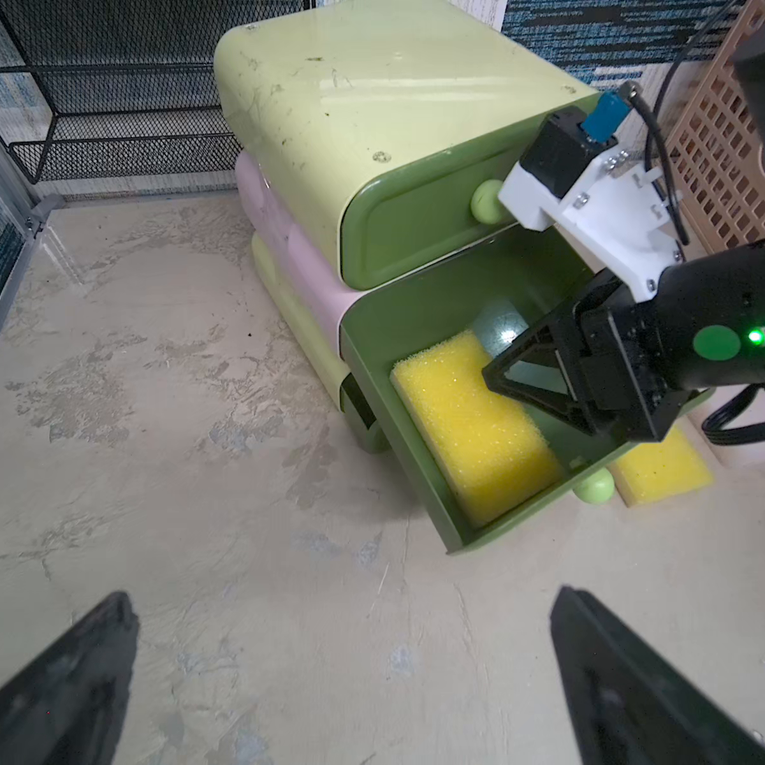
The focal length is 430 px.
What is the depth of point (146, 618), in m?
0.310
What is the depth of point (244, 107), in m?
0.283
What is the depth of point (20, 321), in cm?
46.6
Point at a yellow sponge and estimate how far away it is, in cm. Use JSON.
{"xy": [658, 471], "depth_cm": 34.3}
